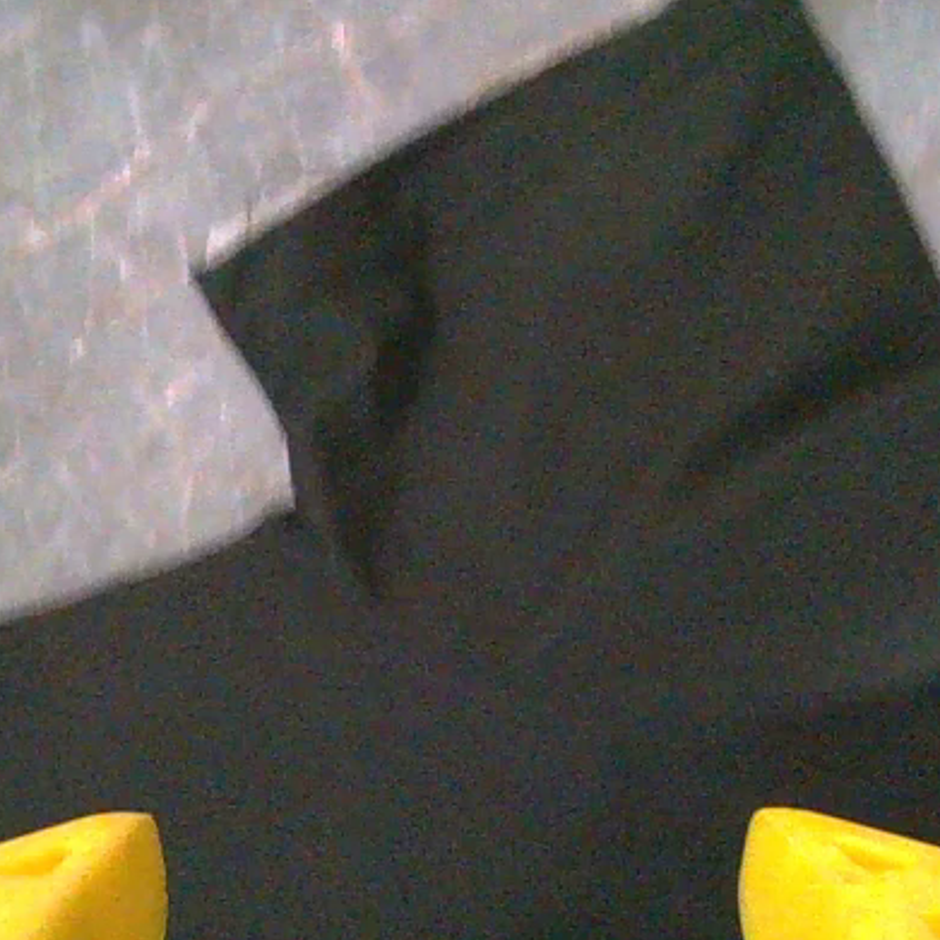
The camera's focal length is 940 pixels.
Is the gripper's aim off the black fabric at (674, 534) by no more than 0.022m? True or false?

false

What's the approach distance from the fingertips to the black fabric?

0.105m

